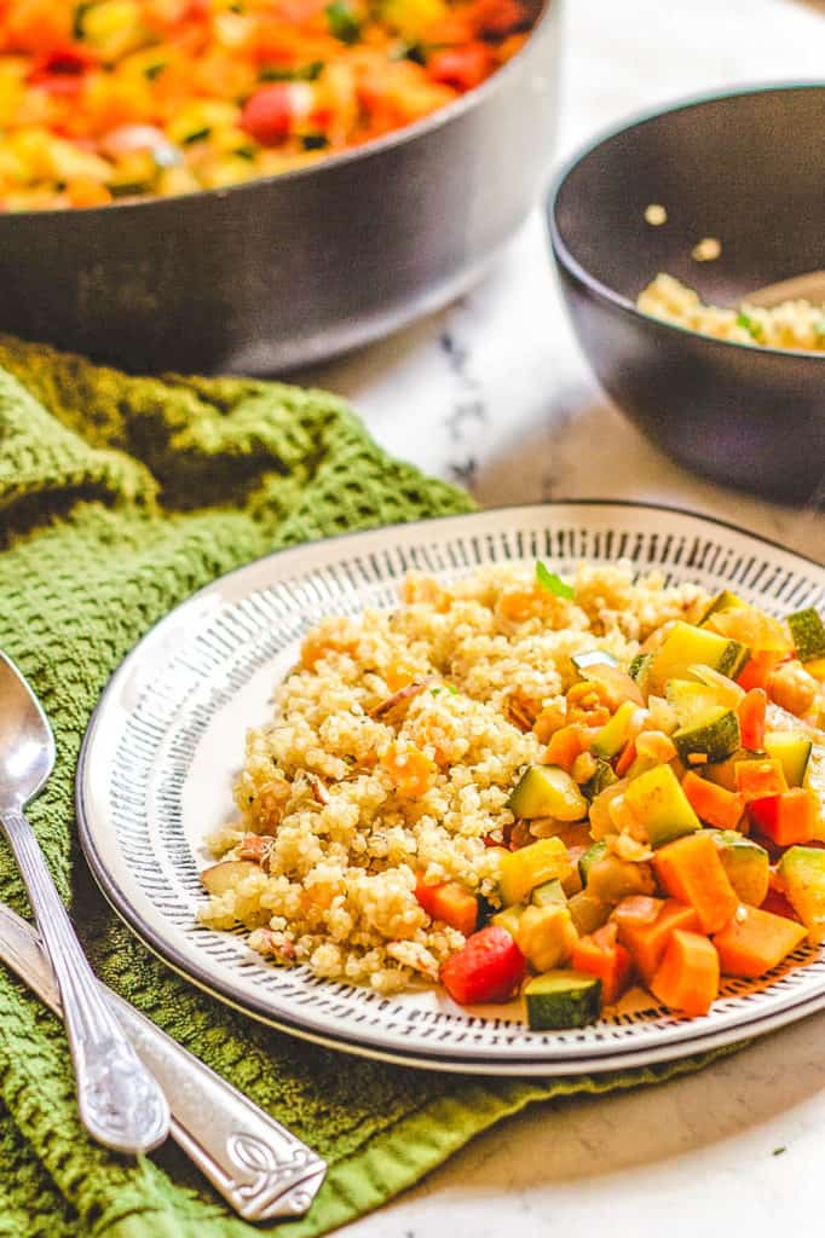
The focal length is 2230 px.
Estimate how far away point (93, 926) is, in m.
0.68
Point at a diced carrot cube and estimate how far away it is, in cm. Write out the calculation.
Location: (698, 878)
Endpoints: (675, 840), (725, 924)
Apparent size = √((725 − 675)² + (924 − 840)²) = 98 px
Actual size ≈ 2.7 cm
Depth = focal length × actual size / apparent size = 2230 × 2.7 / 98 = 61.4 cm
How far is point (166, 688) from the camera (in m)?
0.75
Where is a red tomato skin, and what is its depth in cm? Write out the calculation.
Location: (484, 969)
Endpoints: (450, 995), (514, 943)
Apparent size = √((514 − 450)² + (995 − 943)²) = 82 px
Actual size ≈ 2.3 cm
Depth = focal length × actual size / apparent size = 2230 × 2.3 / 82 = 62.5 cm
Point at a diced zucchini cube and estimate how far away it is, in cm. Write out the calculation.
Location: (661, 805)
Endpoints: (641, 774), (680, 837)
Apparent size = √((680 − 641)² + (837 − 774)²) = 74 px
Actual size ≈ 2.1 cm
Depth = focal length × actual size / apparent size = 2230 × 2.1 / 74 = 63.3 cm
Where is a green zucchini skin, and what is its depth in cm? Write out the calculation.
Location: (563, 1000)
Endpoints: (526, 1006), (601, 994)
Apparent size = √((601 − 526)² + (1006 − 994)²) = 76 px
Actual size ≈ 2.0 cm
Depth = focal length × actual size / apparent size = 2230 × 2.0 / 76 = 58.7 cm
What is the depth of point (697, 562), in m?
0.79
